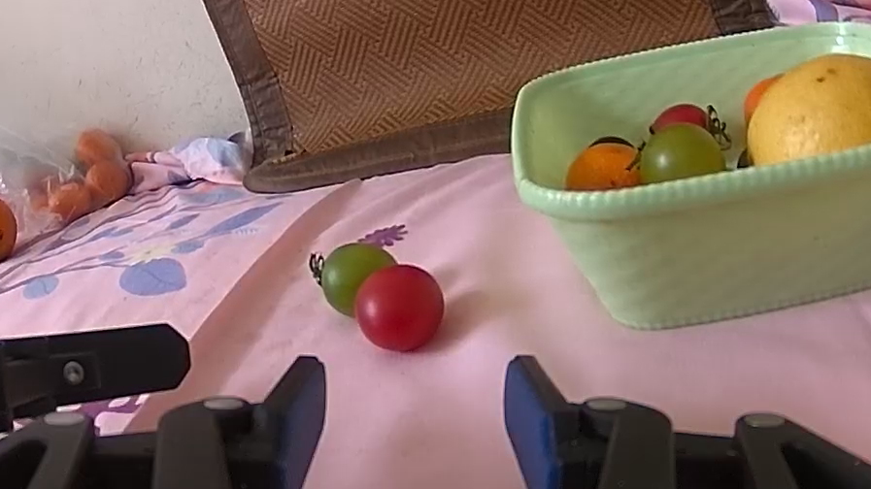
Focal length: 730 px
> If a scanner swept across the photo starting from its right edge, which would it reach first, the big yellow fruit at x=840, y=102 or the red tomato at x=397, y=308?
the big yellow fruit
> To tow the red tomato at x=397, y=308 over to the green tomato at x=683, y=150, which way should the robot drag it, left or right?
right
> If this photo were mirrored left-to-right, would the green tomato at x=683, y=150 then appear to the right of the big yellow fruit at x=840, y=102?
yes
> Ranked by vertical place in the image, with rank 1 nearest the top edge, which of the big yellow fruit at x=840, y=102 or the red tomato at x=397, y=308 has the lower-numbered rank?
the big yellow fruit
